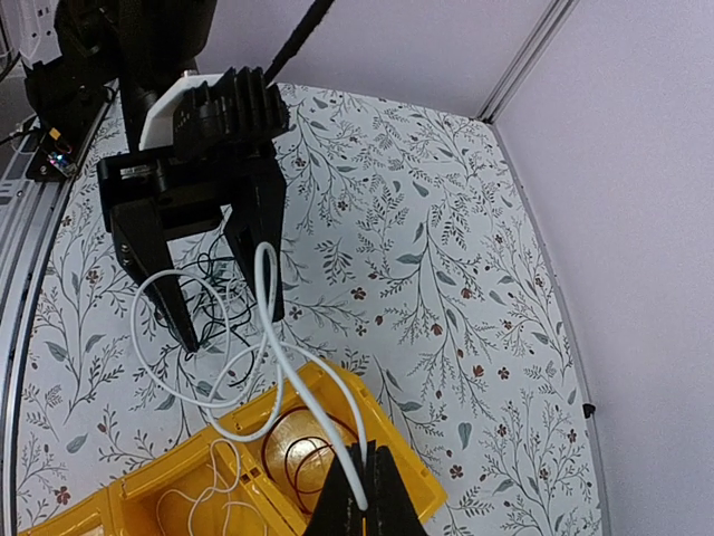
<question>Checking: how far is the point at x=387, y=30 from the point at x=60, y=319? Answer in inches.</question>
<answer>26.2</answer>
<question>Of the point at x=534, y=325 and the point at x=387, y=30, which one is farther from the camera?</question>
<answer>point at x=387, y=30</answer>
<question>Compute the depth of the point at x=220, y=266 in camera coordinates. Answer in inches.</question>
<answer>16.2</answer>
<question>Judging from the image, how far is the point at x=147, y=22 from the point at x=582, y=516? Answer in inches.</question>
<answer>25.8</answer>
